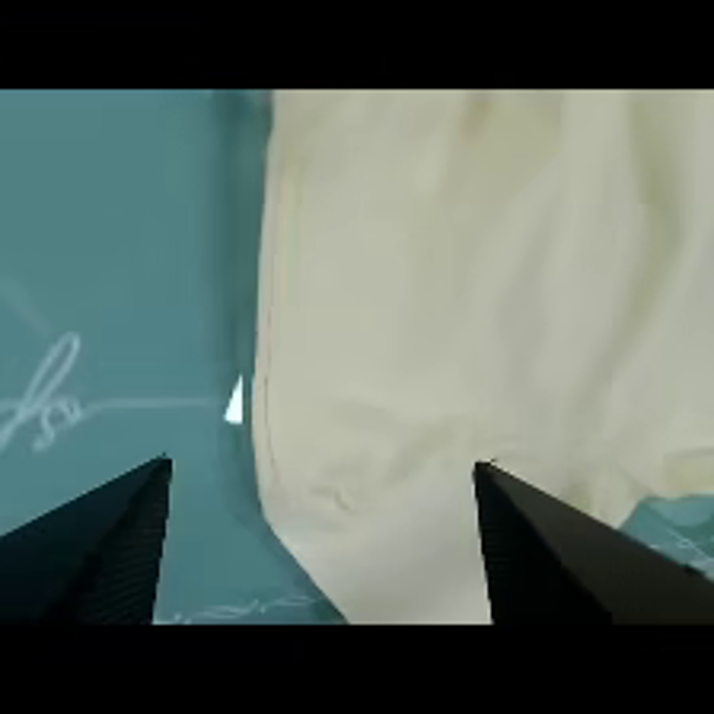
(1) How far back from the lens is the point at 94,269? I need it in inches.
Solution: approx. 8.6in
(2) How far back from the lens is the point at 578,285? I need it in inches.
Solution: approx. 12.4in
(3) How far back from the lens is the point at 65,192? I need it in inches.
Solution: approx. 8.0in
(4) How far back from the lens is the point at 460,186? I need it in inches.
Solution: approx. 10.5in
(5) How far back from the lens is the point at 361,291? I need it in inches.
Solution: approx. 10.4in
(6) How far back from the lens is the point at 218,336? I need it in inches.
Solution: approx. 9.8in
